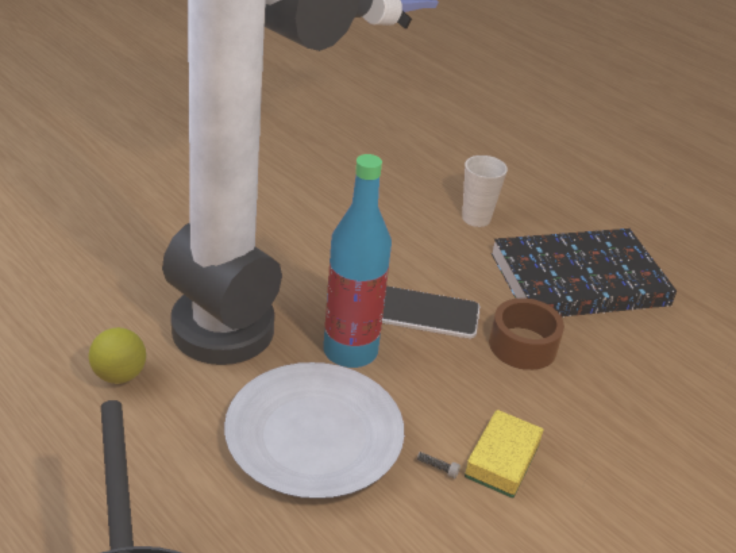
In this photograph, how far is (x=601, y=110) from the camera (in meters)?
1.91

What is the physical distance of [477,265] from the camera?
1.47 m

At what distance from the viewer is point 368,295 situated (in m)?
1.19

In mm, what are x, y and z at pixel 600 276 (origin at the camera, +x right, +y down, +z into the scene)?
(350, 0, 1421)

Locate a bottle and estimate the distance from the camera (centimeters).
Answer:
[358, 273], 116.5 centimeters

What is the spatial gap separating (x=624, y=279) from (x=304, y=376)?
52.4cm

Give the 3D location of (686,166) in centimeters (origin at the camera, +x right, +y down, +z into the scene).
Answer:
(59.5, -20.4, 175.7)

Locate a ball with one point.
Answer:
(116, 354)

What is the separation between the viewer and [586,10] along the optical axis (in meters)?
2.31

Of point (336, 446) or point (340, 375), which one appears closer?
point (336, 446)

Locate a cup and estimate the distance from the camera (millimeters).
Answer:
[482,188], 1492 millimeters

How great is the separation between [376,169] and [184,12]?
1181 mm

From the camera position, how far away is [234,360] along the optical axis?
48.94 inches

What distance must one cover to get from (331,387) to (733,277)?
2.303 ft

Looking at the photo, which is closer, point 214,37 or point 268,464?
point 214,37

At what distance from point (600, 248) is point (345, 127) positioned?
1.805 ft

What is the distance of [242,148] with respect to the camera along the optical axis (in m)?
1.09

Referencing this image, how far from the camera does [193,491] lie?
1085 millimetres

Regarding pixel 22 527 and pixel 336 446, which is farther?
pixel 336 446

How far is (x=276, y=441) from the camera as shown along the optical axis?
1149 mm

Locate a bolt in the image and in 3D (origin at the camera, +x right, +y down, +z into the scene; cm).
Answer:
(439, 464), at (8.6, 22.5, 113.0)
